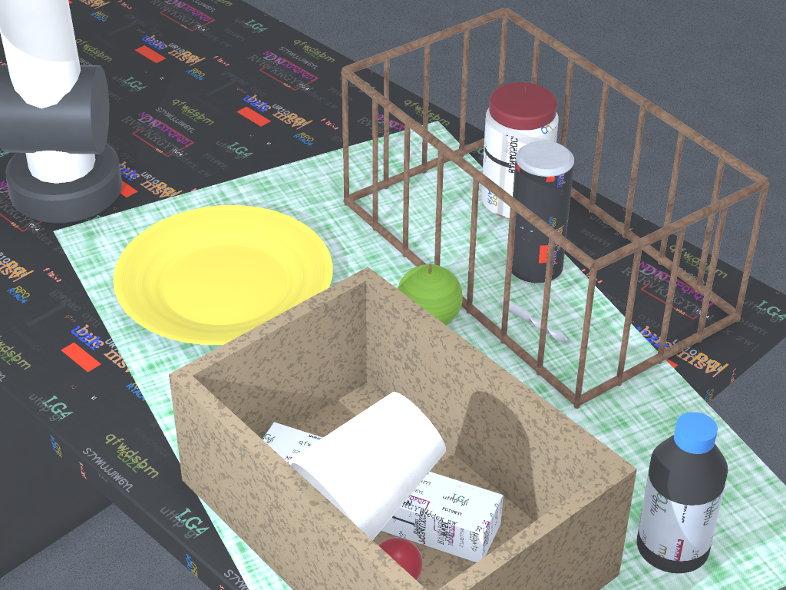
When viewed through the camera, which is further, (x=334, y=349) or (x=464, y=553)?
(x=334, y=349)

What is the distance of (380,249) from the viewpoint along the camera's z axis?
1437mm

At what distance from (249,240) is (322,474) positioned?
46.5cm

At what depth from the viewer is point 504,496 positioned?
1191 mm

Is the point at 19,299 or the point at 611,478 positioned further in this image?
the point at 19,299

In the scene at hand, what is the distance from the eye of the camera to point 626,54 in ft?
11.53

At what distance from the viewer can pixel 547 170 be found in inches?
51.60

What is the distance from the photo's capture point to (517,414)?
3.685 feet

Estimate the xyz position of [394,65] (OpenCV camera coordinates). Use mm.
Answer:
(3, -541, 3470)

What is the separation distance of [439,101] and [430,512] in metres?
2.31

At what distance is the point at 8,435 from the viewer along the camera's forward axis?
217.1cm

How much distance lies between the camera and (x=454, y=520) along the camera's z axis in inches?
44.26

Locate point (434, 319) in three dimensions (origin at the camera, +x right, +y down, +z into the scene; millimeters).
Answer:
(33, 19, 1178)

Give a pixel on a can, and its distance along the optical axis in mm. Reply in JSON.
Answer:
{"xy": [545, 199], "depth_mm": 1327}

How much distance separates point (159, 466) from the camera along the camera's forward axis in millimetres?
1218

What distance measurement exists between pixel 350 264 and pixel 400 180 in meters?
0.14

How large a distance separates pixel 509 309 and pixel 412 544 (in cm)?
32.3

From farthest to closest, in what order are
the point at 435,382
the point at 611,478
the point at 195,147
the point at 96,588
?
1. the point at 96,588
2. the point at 195,147
3. the point at 435,382
4. the point at 611,478
